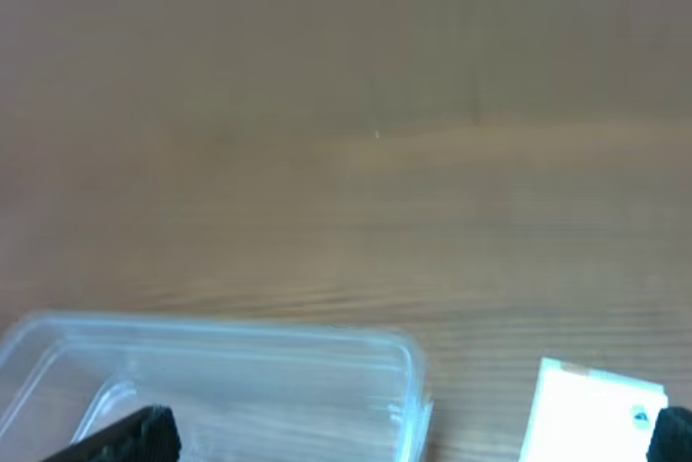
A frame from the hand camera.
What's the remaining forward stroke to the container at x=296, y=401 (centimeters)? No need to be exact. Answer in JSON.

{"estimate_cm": 25}

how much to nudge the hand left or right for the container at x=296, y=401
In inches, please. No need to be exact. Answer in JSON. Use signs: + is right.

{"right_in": -4}

